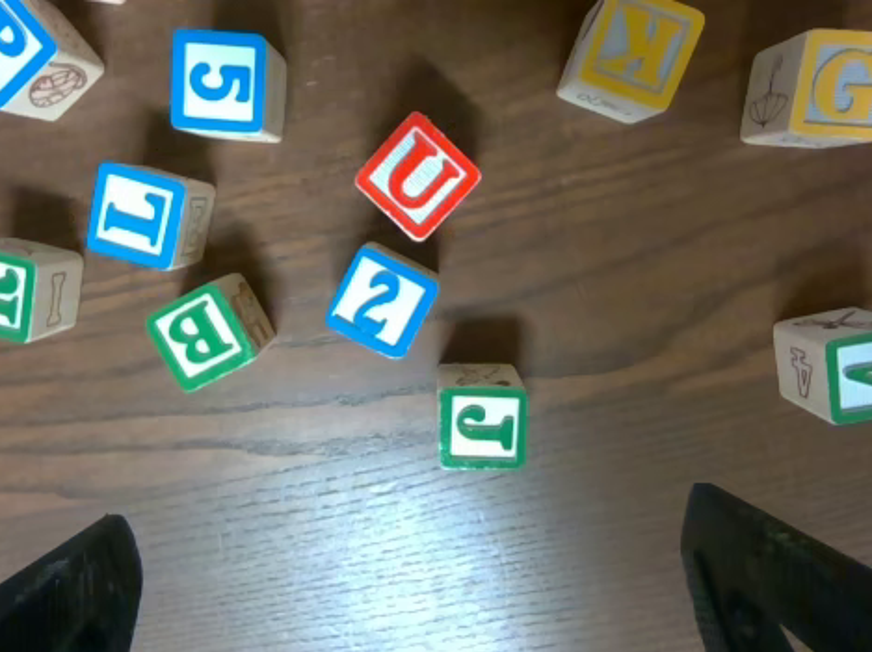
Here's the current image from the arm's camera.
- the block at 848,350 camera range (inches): 8
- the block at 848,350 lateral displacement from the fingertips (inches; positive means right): 6
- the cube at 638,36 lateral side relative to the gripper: right
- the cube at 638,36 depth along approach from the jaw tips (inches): 5
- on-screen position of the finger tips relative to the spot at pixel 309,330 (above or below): below
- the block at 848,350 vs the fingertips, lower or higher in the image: higher
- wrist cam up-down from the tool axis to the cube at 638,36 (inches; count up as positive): 3
